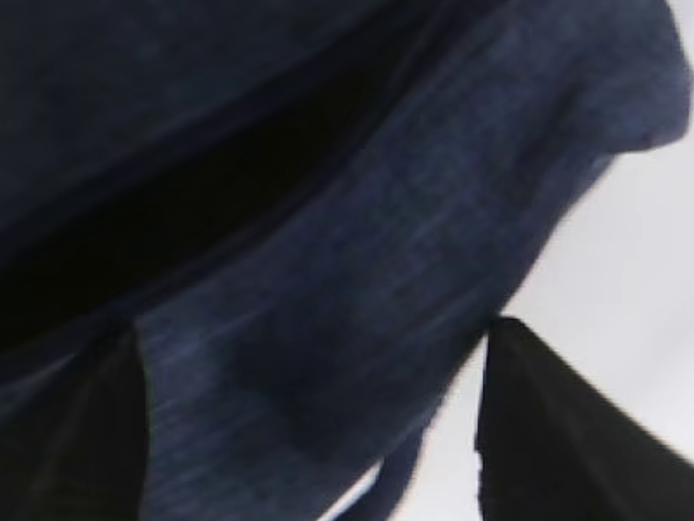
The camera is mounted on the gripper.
1. For this image, is the point at (665,364) less than 20 inches away from the camera?
yes
2. Find the distance between the point at (99,418) and the camera. Round it.
4 inches
3. Is it the point at (622,450) or the point at (589,353) that's farther from the camera?
the point at (589,353)
